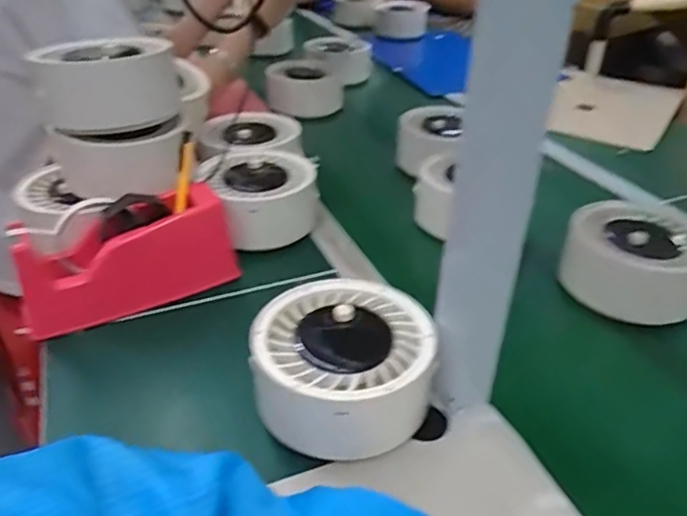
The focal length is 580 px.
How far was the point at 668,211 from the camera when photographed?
64.3 cm

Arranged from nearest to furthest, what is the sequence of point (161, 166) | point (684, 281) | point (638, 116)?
1. point (684, 281)
2. point (161, 166)
3. point (638, 116)

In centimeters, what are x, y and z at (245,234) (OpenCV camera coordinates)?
(-10.8, -2.5, 63.4)

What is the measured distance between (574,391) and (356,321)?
0.31 metres

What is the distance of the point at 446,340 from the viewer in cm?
45.1

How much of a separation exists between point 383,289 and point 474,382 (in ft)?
0.35

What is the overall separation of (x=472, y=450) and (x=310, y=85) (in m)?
0.79

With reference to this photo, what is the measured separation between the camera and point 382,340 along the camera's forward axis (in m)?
0.45

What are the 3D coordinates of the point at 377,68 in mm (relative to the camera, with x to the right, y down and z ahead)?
(78, -431, 1315)

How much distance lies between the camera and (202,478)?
0.31 metres

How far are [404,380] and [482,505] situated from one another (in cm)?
10.2

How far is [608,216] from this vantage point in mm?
640

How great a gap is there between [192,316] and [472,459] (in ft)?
1.02

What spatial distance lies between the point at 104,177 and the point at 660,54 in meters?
1.45

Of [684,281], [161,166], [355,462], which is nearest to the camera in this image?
[355,462]

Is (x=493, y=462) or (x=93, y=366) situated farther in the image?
(x=93, y=366)

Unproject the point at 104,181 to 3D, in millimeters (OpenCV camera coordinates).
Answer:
(-264, -85, 637)

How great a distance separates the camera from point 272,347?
1.440 feet

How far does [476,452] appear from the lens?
44.1cm

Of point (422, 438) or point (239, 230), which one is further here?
point (239, 230)

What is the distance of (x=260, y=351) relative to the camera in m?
0.44

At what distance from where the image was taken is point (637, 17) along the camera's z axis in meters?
1.36

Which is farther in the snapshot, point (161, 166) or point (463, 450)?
point (161, 166)
